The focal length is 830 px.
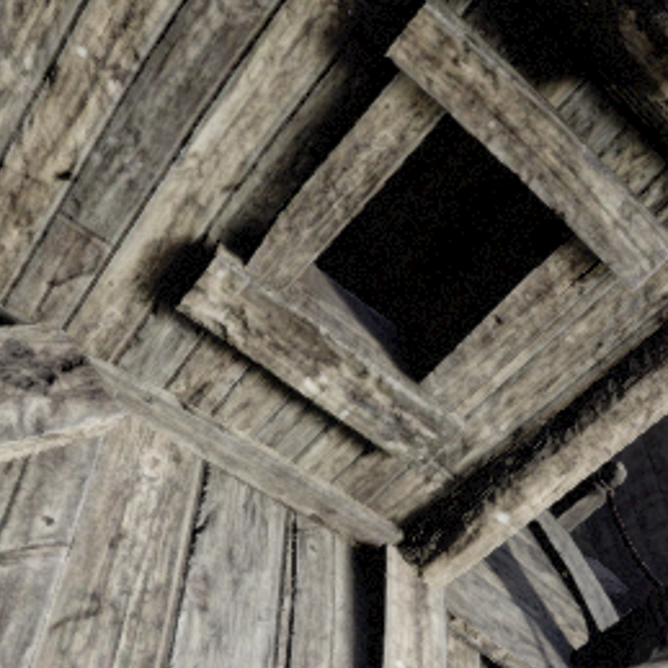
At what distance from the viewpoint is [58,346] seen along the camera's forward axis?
3.35m

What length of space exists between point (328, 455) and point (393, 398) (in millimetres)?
543

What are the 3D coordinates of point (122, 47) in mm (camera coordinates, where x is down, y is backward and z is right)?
(-906, -2952, -698)

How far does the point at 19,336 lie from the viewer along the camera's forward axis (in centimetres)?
325

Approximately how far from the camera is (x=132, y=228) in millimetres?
3248

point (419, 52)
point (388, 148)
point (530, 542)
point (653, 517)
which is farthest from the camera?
point (653, 517)

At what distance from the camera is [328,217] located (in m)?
3.20

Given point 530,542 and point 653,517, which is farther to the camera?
point 653,517

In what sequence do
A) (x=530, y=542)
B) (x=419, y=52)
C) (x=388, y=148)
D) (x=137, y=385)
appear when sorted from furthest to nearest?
(x=530, y=542), (x=137, y=385), (x=388, y=148), (x=419, y=52)

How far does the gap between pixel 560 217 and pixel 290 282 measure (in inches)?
41.2

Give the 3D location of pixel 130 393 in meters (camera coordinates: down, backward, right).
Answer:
(0.28, -3.58, -0.88)

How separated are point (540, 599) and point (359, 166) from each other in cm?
387

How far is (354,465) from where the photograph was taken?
399 centimetres

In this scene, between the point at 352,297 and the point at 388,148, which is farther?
the point at 352,297

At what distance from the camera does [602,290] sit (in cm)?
348

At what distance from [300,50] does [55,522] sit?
6.00 ft

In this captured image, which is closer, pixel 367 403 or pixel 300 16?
pixel 300 16

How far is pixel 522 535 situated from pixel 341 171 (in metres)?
3.98

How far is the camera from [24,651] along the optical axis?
251 centimetres

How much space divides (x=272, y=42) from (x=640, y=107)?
1280 millimetres

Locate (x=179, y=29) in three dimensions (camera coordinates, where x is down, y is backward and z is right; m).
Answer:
(-0.95, -2.92, -0.50)

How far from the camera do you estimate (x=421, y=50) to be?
284cm

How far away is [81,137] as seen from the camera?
3079mm
